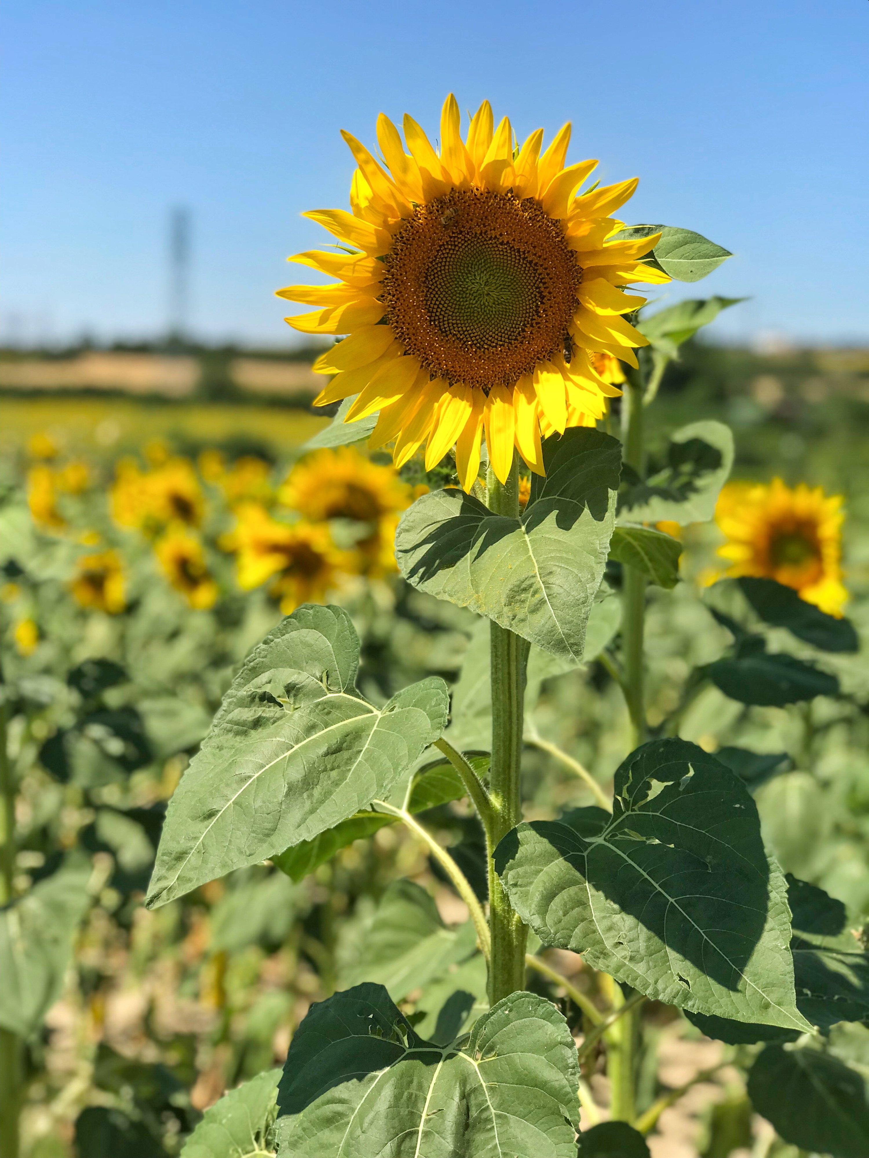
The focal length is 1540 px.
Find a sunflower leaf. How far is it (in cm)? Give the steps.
Pixel: (664, 888)
Edges: (534, 821), (808, 1023)
Apparent size = sqrt((808 - 534)^2 + (1023 - 821)^2) = 340 px
Physical size ≈ 18.6 cm
Depth = focal length * physical size / apparent size = 1540 * 18.6 / 340 = 84.2 cm
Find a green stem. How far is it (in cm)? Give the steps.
Pixel: (505, 767)
Edges: (505, 994), (515, 456)
Apparent size = sqrt((515 - 505)^2 + (994 - 456)^2) = 538 px
Physical size ≈ 32.6 cm
Depth = focal length * physical size / apparent size = 1540 * 32.6 / 538 = 93.3 cm
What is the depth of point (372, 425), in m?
0.990
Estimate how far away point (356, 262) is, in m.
0.937
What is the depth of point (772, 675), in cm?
121.7
